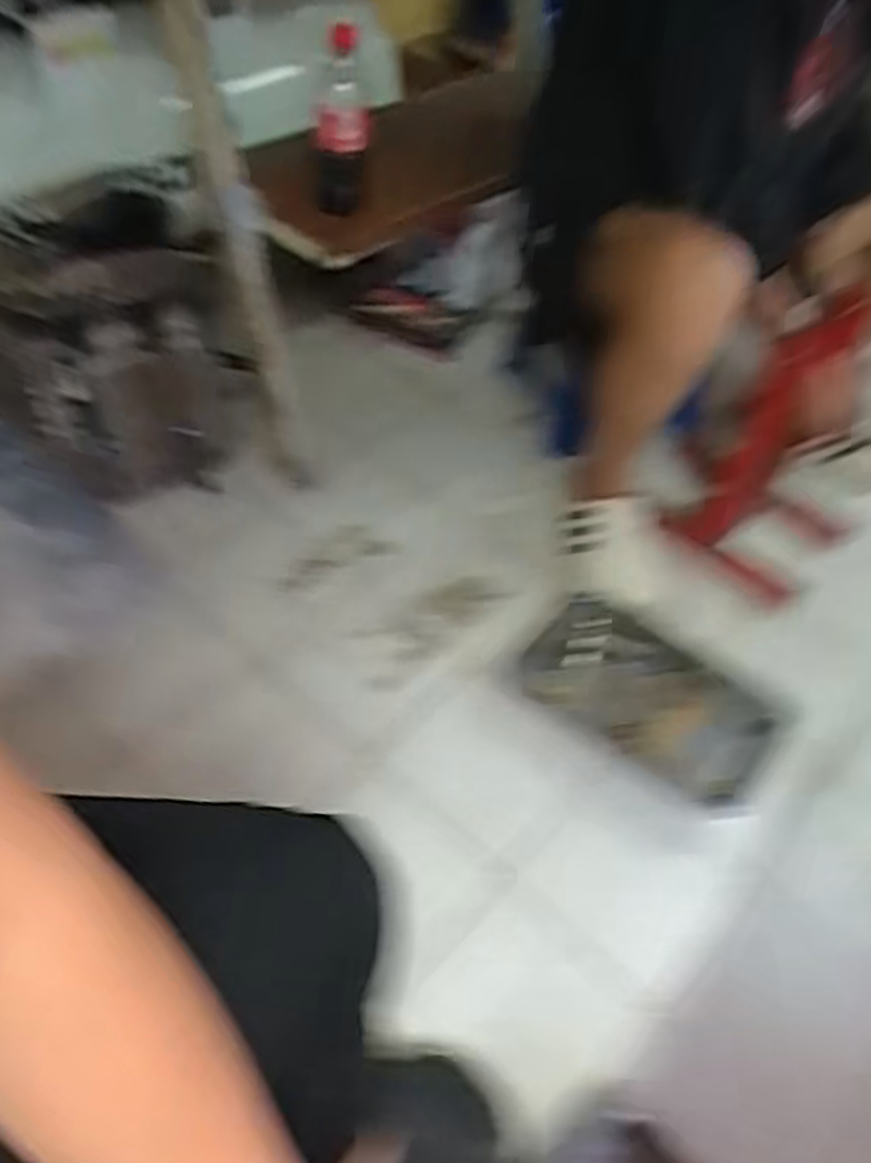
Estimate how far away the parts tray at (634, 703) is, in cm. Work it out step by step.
Edge pixels: (541, 631), (761, 771)
Real size: about 32.7 cm
Apparent size = sqrt((761 - 541)^2 + (771 - 631)^2) = 261 px
Focal length: about 870 px
Depth = focal length * real size / apparent size = 870 * 32.7 / 261 = 109.0 cm
